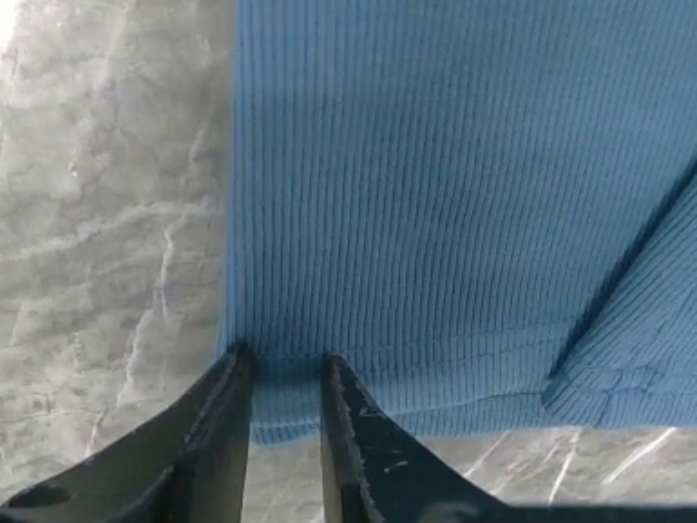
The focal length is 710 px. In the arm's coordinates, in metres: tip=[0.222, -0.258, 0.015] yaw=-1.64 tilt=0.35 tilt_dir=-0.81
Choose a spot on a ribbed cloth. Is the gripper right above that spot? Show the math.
Ribbed cloth: at (562, 156)
Where the gripper would land: (284, 367)
Error right in the image ≈ 0.054 m
Error up in the image ≈ 0.044 m
Image right, in the arm's axes = (cos(yaw), sin(yaw)) = (cos(-1.64), sin(-1.64)) = (-0.069, -0.998)
Image up, in the arm's axes = (-sin(yaw), cos(yaw)) = (0.998, -0.069)
Move = error right · image right + error up · image up = 0.054 · (-0.069, -0.998) + 0.044 · (0.998, -0.069) = (0.040, -0.057) m
Target = tip + move = (0.222, -0.258) + (0.040, -0.057) = (0.262, -0.315) m
Distance to move = √(0.040² + (-0.057)²) = 0.070 m
Lined up (within 0.02 m)? 0.070 ≥ 0.02, so no
